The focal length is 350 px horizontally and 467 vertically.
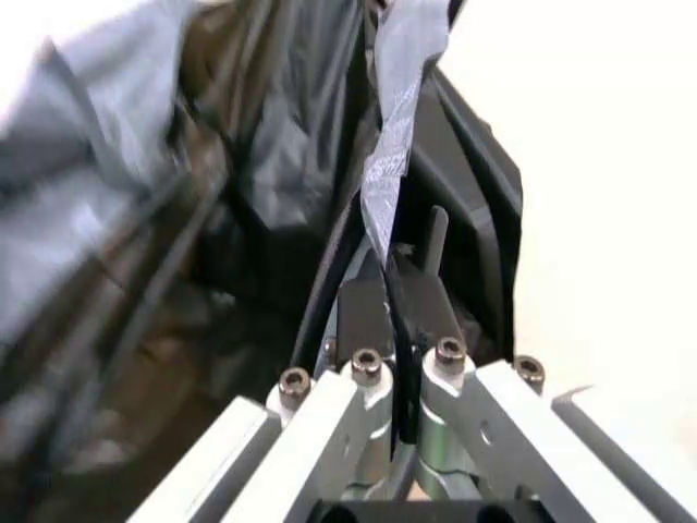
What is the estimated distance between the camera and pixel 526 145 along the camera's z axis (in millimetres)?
281

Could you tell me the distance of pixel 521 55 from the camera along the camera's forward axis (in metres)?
0.27

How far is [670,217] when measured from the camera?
269mm

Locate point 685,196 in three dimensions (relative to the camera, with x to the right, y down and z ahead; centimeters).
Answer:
(25.7, -3.7, 26.3)

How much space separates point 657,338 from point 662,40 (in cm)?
17.8

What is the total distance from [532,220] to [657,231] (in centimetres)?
9.0

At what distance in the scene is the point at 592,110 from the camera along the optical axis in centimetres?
26.3

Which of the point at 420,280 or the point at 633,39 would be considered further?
the point at 633,39

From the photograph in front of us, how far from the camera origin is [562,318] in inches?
12.31

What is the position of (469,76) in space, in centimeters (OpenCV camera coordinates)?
(10.0, -11.0, 27.8)

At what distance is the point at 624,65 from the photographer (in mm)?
250

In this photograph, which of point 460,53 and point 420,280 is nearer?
point 420,280

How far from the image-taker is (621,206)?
276 millimetres

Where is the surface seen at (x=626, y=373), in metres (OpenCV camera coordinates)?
(0.252, 0.074, 0.311)

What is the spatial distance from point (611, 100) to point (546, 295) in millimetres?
125

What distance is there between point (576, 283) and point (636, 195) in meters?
0.07

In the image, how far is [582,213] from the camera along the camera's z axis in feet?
0.93

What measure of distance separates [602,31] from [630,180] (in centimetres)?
8.6

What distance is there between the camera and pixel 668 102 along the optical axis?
0.25 meters

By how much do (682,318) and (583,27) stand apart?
0.643ft

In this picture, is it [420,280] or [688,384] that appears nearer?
[420,280]
